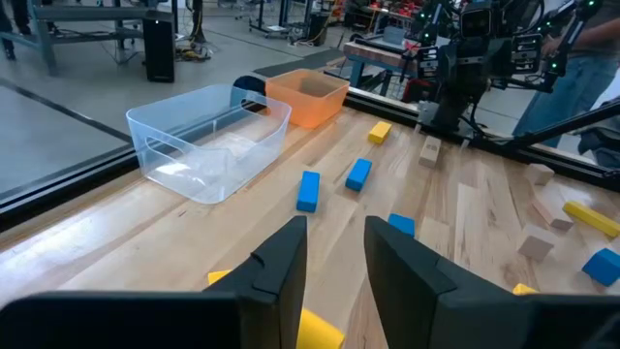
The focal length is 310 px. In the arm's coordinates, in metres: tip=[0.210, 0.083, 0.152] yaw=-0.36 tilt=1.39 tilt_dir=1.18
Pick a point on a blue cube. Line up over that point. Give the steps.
Blue cube: at (602, 267)
Spot straight below the gripper: below the image
Offset right in the image ≈ 0.375 m
Offset up in the image ≈ 0.187 m
Image right, in the arm's axes = (cos(yaw), sin(yaw)) = (cos(-0.36), sin(-0.36)) = (0.936, -0.352)
Image up, in the arm's axes = (-sin(yaw), cos(yaw)) = (0.352, 0.936)
Move = offset right × image right + offset up × image up = 0.375 × (0.936, -0.352) + 0.187 × (0.352, 0.936) = (0.417, 0.043) m
Goal = tip + move = (0.210, 0.083) + (0.417, 0.043) = (0.627, 0.126) m
Length of the move = √(0.417² + 0.043²) = 0.419 m
Lined up already (within 0.02 m)? 0.419 ≥ 0.02, so no
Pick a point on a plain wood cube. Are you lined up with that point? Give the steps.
Plain wood cube: at (537, 243)
Spot straight below the gripper: below the image
Offset right in the image ≈ 0.301 m
Offset up in the image ≈ 0.210 m
Image right, in the arm's axes = (cos(yaw), sin(yaw)) = (cos(-0.36), sin(-0.36)) = (0.936, -0.352)
Image up, in the arm's axes = (-sin(yaw), cos(yaw)) = (0.352, 0.936)
Move = offset right × image right + offset up × image up = 0.301 × (0.936, -0.352) + 0.210 × (0.352, 0.936) = (0.356, 0.091) m
Goal = tip + move = (0.210, 0.083) + (0.356, 0.091) = (0.566, 0.174) m
Length of the move = √(0.356² + 0.091²) = 0.367 m
Lined up (within 0.02 m)? 0.367 ≥ 0.02, so no
